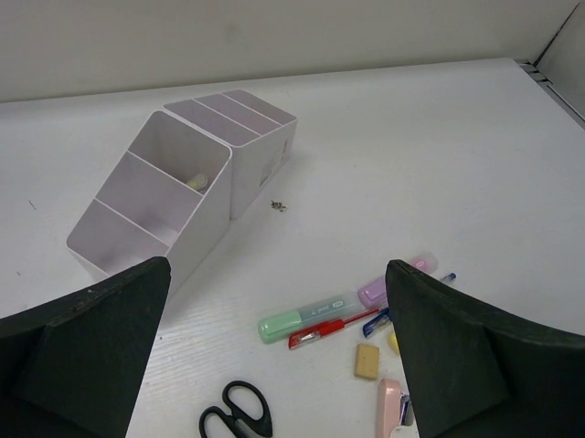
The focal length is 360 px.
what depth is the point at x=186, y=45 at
20.3 in
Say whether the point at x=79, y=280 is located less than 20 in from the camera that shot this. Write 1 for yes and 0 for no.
1
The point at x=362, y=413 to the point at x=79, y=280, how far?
12.8 in
